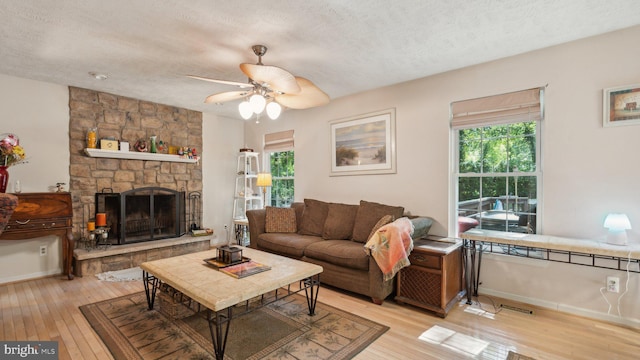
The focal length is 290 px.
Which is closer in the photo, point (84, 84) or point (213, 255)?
point (213, 255)

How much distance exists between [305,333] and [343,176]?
2.45 meters

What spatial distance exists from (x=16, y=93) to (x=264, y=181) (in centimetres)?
327

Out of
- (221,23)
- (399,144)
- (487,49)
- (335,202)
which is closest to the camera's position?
(221,23)

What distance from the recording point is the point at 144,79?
361 centimetres

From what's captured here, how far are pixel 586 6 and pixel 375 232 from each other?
2.38 metres

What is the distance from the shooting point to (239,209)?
5816 mm

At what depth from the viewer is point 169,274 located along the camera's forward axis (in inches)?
91.5

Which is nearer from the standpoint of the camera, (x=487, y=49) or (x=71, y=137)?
(x=487, y=49)

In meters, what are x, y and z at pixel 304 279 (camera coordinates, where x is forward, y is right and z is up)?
(2.54, -0.13, -0.86)

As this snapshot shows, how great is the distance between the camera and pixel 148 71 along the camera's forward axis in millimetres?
3340

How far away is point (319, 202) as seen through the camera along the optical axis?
14.0 ft

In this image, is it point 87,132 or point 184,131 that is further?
point 184,131

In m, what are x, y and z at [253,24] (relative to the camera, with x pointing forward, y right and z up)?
(2.30, -0.52, 1.22)

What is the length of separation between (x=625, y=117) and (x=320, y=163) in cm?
340

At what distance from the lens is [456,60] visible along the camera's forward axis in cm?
302

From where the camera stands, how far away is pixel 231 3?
2.04 meters

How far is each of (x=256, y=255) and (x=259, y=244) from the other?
120 cm

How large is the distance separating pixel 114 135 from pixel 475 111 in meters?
4.86

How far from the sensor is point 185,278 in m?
2.23

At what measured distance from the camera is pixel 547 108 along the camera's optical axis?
2797 millimetres

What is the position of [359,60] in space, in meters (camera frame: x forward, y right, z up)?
(3.03, 0.41, 1.23)

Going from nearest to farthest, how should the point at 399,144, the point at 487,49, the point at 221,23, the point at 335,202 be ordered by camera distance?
the point at 221,23 < the point at 487,49 < the point at 399,144 < the point at 335,202
